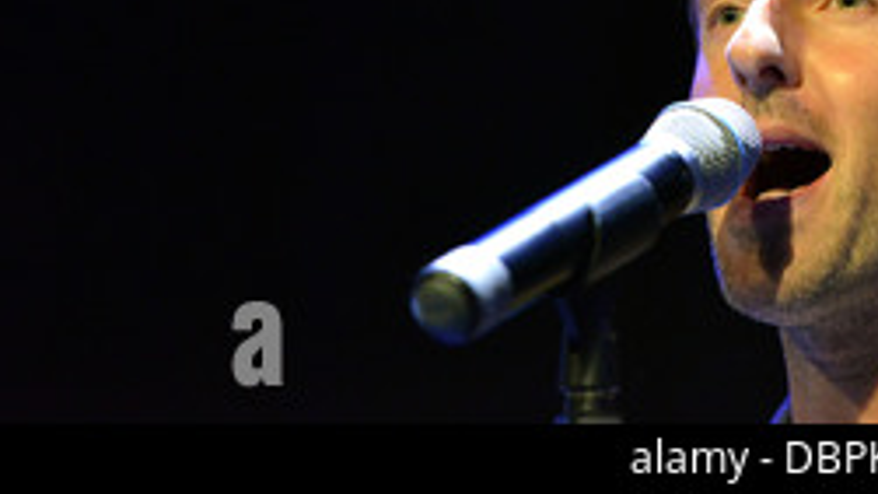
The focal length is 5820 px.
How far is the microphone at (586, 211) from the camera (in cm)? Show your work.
Edges: (426, 331), (753, 118)
True span across the view: about 16.3 cm
Span in the image = sqrt((753 - 426)^2 + (331 - 118)^2) = 390 px
Depth = focal length * true span / span in the image = 5820 * 16.3 / 390 = 243.2 cm
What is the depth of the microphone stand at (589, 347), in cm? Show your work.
Edges: (589, 287), (589, 424)
True span across the view: about 5.8 cm
Span in the image = 424 - 287 = 137 px
Depth = focal length * true span / span in the image = 5820 * 5.8 / 137 = 246.4 cm
